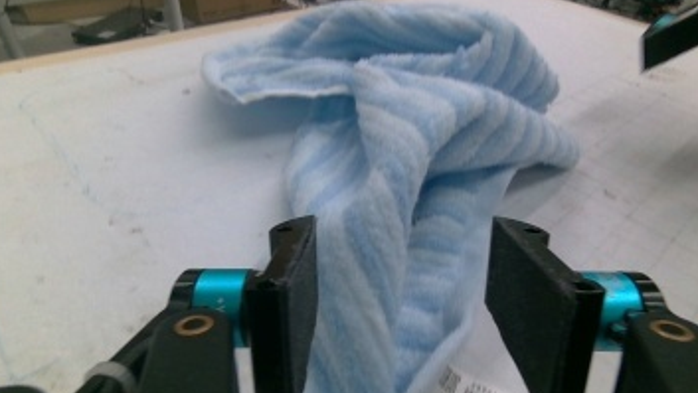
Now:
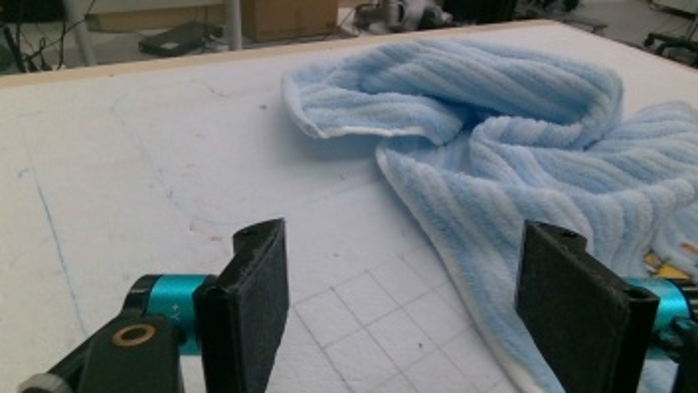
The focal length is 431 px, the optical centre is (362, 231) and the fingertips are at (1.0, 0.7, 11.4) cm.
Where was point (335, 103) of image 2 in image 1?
[255, 70]
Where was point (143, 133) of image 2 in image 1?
[57, 129]
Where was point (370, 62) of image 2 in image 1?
[292, 35]
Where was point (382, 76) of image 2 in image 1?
[305, 46]
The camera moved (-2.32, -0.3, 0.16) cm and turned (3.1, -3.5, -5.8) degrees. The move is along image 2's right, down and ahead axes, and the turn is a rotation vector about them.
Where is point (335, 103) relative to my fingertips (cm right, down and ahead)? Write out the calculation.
Match in image 1: (255, 70)
Lens distortion: small
Corrected for the turn = (255, 70) rotated by (-3.1, 3.5, 5.8) degrees = (299, 89)
Shift in x = 299 − 335 = -36 px
Pixels from centre = 299 − 362 = -63 px
Depth = (focal length × move right − pixels from centre × move ahead) / shift = (431 × (-2.32) − (-63) × 0.16) / (-36) = (-999.92 − (-10.08)) / (-36) = -989.84 / (-36) = 27.5 cm
Right of the camera = (x − centre x) × depth / focal length = (335 − 362) × 27.5 / 431 = -1.7 cm
Down from the camera = (y − centre y) × depth / focal length = (103 − 231) × 27.5 / 431 = -8.2 cm
From the fingertips = (right, down, depth) − fingertips = (-1.7, -8.2, 27.5) − (1.0, 0.7, 11.4) = (-2.7, -8.9, 16.1) cm
Would the fingertips close on that exact spot? no
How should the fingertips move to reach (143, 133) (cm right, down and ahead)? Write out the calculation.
Match in image 1: (57, 129)
Lens distortion: small
Corrected for the turn = (57, 129) rotated by (-3.1, 3.5, 5.8) degrees = (108, 129)
Shift in x = 108 − 143 = -35 px
Pixels from centre = 108 − 362 = -254 px
Depth = (focal length × move right − pixels from centre × move ahead) / shift = (431 × (-2.32) − (-254) × 0.16) / (-35) = (-999.92 − (-40.64)) / (-35) = -959.28 / (-35) = 27.4 cm
Right of the camera = (x − centre x) × depth / focal length = (143 − 362) × 27.4 / 431 = -13.9 cm
Down from the camera = (y − centre y) × depth / focal length = (133 − 231) × 27.4 / 431 = -6.2 cm
From the fingertips = (right, down, depth) − fingertips = (-13.9, -6.2, 27.4) − (1.0, 0.7, 11.4) = (-14.9, -6.9, 16.0) cm
Would the fingertips close on that exact spot? no
